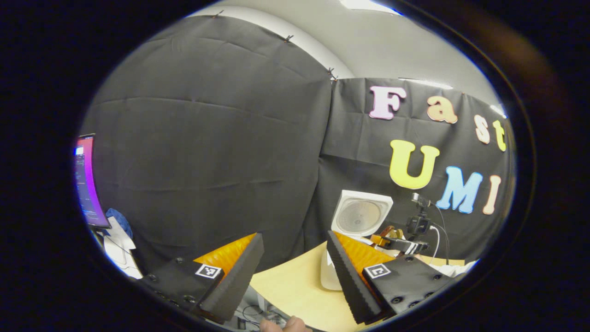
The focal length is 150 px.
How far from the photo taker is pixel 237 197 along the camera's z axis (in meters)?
0.708

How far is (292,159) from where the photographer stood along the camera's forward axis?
38.29 inches

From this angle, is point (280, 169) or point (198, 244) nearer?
point (198, 244)

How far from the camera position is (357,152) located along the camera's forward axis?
3.450 feet

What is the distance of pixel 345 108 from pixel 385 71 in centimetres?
236.4

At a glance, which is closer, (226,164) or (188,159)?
(188,159)

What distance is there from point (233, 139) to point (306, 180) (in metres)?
0.657

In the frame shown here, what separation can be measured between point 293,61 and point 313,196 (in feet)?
4.131

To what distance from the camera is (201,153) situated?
1.790 ft

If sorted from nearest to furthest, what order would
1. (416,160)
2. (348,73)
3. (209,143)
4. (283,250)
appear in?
(209,143), (416,160), (283,250), (348,73)

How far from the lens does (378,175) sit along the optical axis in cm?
93.3

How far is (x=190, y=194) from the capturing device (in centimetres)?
52.6

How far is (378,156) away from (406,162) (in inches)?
8.64

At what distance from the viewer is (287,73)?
808 mm

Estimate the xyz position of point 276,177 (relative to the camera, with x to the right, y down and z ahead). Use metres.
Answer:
(-0.118, 0.063, 0.892)

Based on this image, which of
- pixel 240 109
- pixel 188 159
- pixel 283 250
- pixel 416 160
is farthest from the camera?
pixel 283 250

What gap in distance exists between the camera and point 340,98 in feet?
3.929

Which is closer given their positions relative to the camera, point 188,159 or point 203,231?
point 188,159

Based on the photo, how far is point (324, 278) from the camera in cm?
46.3

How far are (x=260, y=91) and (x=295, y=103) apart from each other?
294 millimetres

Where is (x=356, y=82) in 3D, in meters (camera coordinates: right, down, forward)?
(0.592, -0.944, 1.093)

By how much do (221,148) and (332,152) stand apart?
859mm

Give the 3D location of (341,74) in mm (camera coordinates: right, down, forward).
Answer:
(950, -2197, 2322)
